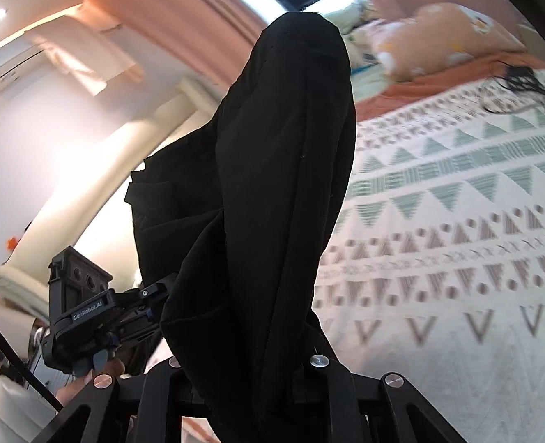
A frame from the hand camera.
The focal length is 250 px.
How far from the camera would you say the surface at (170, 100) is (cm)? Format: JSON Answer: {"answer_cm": 157.3}
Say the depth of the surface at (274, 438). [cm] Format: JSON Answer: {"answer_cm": 6.6}
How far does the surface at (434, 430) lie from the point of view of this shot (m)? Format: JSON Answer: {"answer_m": 0.042}
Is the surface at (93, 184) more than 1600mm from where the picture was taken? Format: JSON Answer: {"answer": false}
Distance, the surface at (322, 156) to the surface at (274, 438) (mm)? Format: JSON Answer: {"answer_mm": 95}
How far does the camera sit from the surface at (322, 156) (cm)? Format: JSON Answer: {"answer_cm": 7.7}
